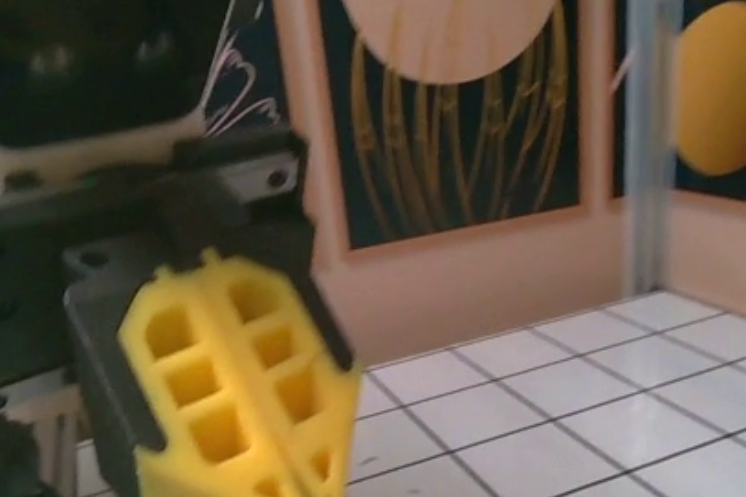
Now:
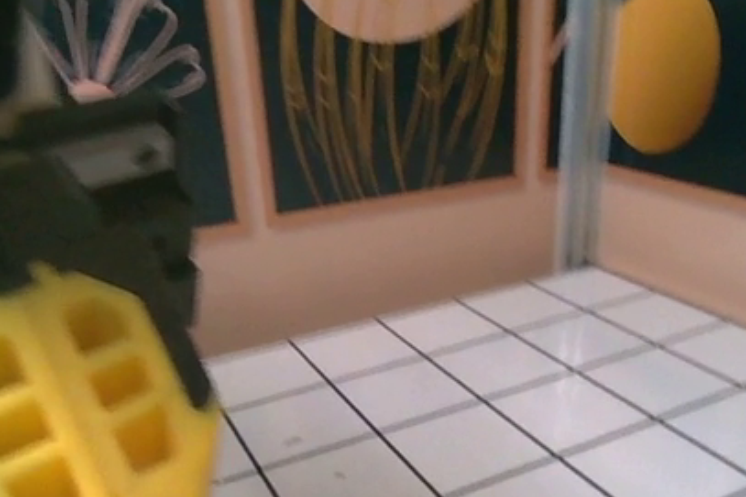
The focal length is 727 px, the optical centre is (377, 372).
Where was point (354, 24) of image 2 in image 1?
[420, 69]
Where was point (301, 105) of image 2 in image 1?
[371, 146]
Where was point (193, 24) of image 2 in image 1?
[270, 78]
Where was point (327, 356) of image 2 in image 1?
[400, 382]
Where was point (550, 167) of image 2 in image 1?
[617, 195]
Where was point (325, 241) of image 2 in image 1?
[397, 274]
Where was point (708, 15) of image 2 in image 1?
out of view
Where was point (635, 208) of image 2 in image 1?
[704, 231]
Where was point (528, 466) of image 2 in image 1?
[599, 482]
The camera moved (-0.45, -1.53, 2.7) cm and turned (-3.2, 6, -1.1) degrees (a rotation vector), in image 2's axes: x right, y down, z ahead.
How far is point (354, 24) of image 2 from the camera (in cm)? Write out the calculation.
Same point in image 1: (420, 69)
Lens distortion: small
Corrected for the turn = (420, 69) rotated by (3.2, -6, 1.1) degrees = (350, 21)
Parallax in x = 350 - 354 = -4 px, too small to triangulate
Estimated depth ≈ 73.1 cm
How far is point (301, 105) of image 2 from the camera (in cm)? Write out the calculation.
Same point in image 1: (371, 146)
Lens distortion: small
Corrected for the turn = (371, 146) rotated by (3.2, -6, 1.1) degrees = (299, 98)
Parallax in y = 98 - 105 = -7 px, too small to triangulate
Estimated depth ≈ 73.8 cm
